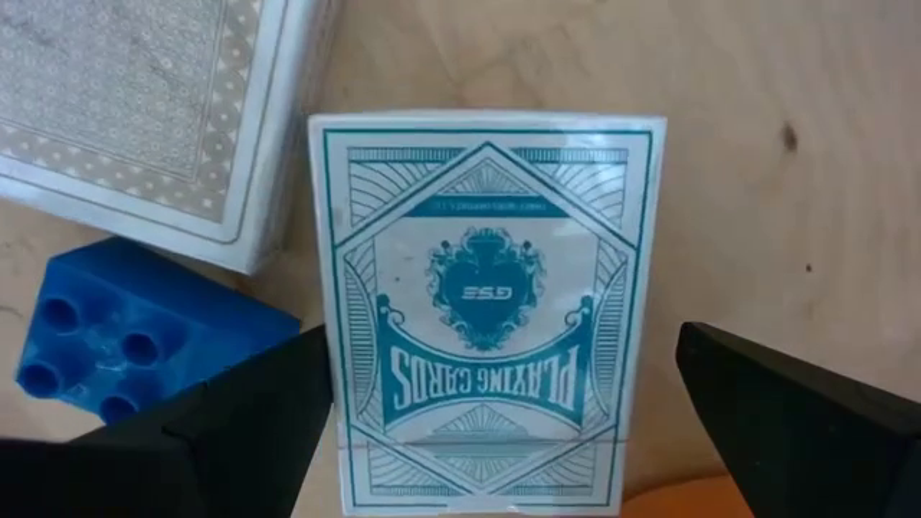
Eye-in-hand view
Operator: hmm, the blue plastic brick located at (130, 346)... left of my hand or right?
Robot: left
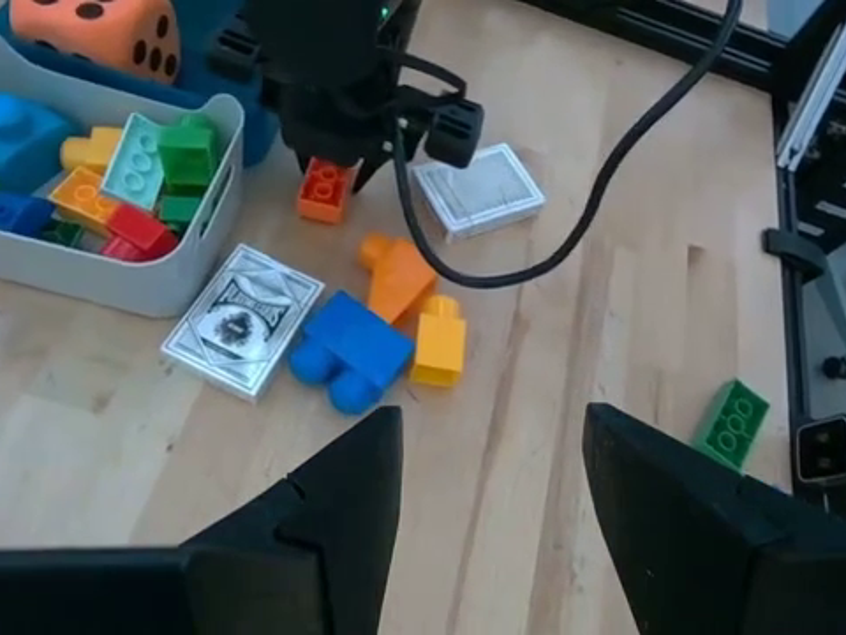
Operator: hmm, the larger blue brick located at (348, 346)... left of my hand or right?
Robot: left
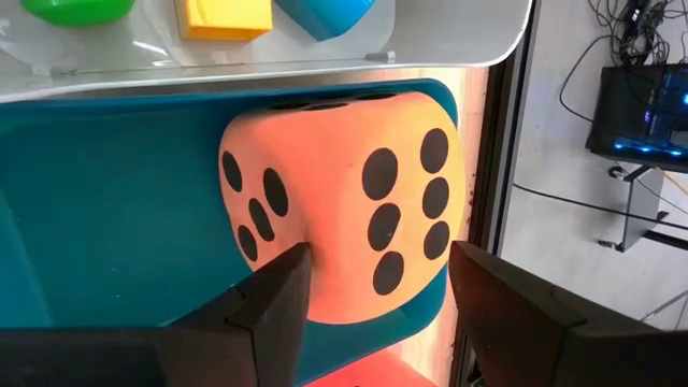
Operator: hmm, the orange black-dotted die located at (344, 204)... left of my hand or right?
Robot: left
